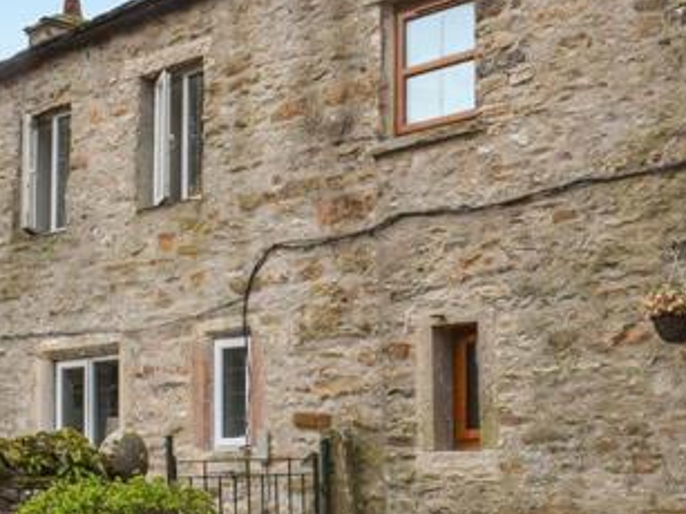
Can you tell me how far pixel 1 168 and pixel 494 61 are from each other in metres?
6.82

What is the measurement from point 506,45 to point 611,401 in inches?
102

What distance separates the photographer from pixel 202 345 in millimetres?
12607

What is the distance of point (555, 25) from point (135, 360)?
5333mm

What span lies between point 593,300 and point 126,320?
5.37 metres

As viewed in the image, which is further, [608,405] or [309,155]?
[309,155]

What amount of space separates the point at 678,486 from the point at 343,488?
2983 millimetres

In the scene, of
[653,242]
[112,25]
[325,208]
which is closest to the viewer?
[653,242]

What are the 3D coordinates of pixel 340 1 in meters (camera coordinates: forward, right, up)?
(11.63, -0.02, 2.01)

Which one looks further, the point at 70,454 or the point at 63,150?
the point at 63,150

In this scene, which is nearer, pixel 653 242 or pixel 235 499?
pixel 653 242

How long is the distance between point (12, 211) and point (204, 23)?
11.1 feet

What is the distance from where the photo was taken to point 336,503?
11052mm

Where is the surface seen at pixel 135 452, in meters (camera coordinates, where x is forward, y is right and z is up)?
(9.96, -1.38, -1.30)

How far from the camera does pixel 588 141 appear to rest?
376 inches

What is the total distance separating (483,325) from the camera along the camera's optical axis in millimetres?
10107

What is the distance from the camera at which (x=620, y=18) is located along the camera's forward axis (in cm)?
948

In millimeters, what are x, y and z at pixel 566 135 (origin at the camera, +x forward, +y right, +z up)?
(9684, 1468, 800)

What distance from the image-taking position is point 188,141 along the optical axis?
13258mm

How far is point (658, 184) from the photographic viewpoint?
29.8ft

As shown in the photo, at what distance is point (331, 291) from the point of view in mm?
11396

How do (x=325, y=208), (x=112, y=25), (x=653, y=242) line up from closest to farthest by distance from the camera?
(x=653, y=242)
(x=325, y=208)
(x=112, y=25)

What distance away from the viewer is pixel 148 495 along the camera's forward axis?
29.0 ft
